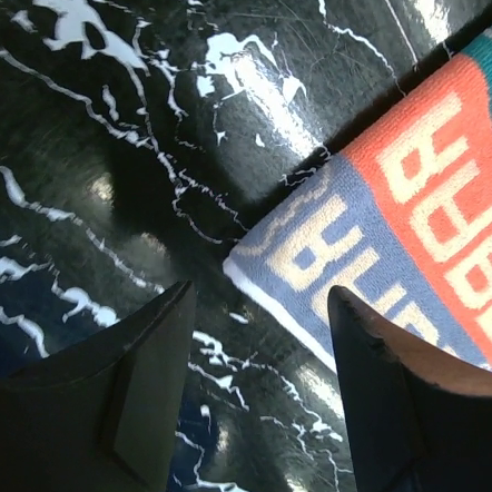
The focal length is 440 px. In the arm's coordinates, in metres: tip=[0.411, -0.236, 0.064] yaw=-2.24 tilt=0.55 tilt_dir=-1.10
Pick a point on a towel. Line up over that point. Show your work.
Towel: at (469, 215)
Spot straight below the gripper: (239, 251)
Error right in the image ≈ 0.111 m
Error up in the image ≈ 0.008 m
Image right, in the arm's axes = (cos(yaw), sin(yaw)) = (cos(-2.24), sin(-2.24)) = (-0.620, -0.784)
Image up, in the arm's axes = (-sin(yaw), cos(yaw)) = (0.784, -0.620)
Move = error right × image right + error up × image up = 0.111 × (-0.620, -0.784) + 0.008 × (0.784, -0.620) = (-0.063, -0.092) m
Goal = tip + move = (0.411, -0.236) + (-0.063, -0.092) = (0.348, -0.328) m
Length of the move = √((-0.063)² + (-0.092)²) = 0.112 m
Lined up to begin with (within 0.02 m)? 0.112 ≥ 0.02, so no
